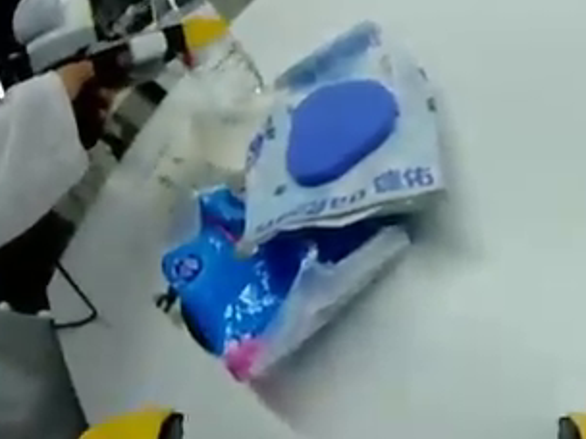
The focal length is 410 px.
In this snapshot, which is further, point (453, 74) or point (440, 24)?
point (440, 24)

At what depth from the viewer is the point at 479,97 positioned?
8.76 inches

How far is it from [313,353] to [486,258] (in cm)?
9.8

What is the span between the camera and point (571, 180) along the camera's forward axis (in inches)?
6.16

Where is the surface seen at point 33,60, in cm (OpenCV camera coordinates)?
(-22.7, -13.2, 27.8)

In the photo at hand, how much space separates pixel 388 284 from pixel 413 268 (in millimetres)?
15

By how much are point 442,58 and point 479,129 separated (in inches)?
3.46

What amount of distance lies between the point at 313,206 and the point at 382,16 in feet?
0.88

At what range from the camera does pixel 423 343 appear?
6.50 inches

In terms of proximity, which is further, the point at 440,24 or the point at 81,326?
the point at 81,326

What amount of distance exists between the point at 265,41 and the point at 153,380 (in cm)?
44.5

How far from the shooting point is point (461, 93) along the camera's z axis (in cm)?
23.4

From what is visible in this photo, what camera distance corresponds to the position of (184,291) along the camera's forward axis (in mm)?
242

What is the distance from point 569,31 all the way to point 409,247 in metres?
0.18

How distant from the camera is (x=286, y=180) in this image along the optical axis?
24.5 centimetres

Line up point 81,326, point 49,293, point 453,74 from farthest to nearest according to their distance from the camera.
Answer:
point 49,293 > point 81,326 > point 453,74

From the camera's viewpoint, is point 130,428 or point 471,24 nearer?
point 130,428

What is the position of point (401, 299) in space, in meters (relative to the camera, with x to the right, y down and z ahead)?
(0.051, 0.038, 0.185)

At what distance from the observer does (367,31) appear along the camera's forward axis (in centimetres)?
30.3

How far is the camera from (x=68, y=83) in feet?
0.95

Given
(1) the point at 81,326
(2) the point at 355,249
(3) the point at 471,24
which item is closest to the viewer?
(2) the point at 355,249

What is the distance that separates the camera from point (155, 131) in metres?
0.61

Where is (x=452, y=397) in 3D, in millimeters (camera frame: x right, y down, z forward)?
(62, 72, 143)
